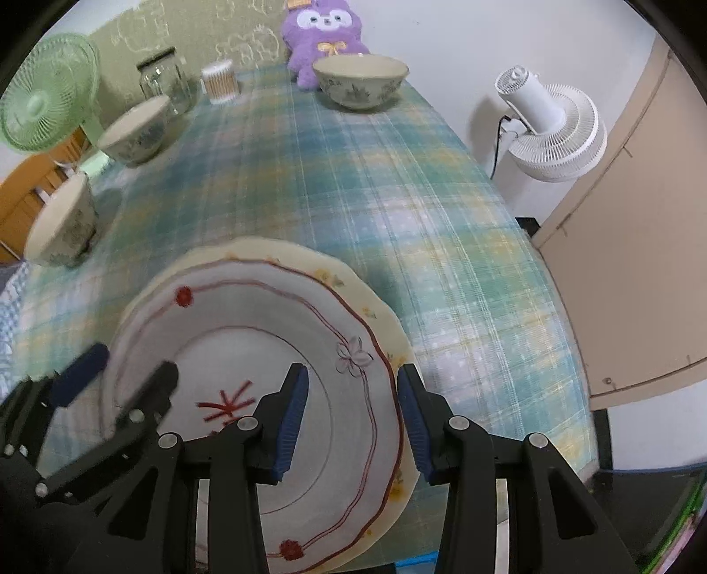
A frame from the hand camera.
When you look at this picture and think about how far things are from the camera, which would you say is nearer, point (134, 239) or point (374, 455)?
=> point (374, 455)
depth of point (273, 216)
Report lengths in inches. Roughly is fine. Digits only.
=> 9
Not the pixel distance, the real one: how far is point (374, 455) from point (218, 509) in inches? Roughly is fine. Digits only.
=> 3
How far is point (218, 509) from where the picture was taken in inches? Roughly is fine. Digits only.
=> 2
